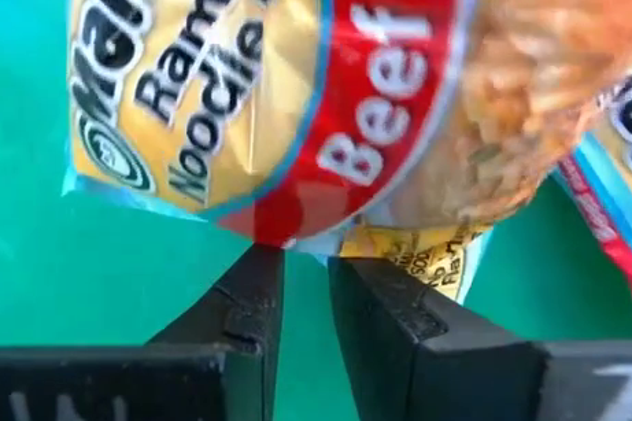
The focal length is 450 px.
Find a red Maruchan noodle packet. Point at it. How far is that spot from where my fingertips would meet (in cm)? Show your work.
Where the fingertips would meet: at (314, 255), depth ≈ 10.9 cm
Red Maruchan noodle packet: at (324, 104), depth ≈ 6.4 cm
Forward = object depth - fingertip depth = 6.4 - 10.9 = -4.5 cm
Right of the fingertips ≈ -0.3 cm
Down from the fingertips ≈ -2.9 cm
Straight-line distance = √(forward² + right² + down²) = √((-4.5)² + (-0.3)² + (-2.9)²) = 5.4 cm
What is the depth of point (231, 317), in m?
0.07
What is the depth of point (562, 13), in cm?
5.5
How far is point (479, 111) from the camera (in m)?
0.06
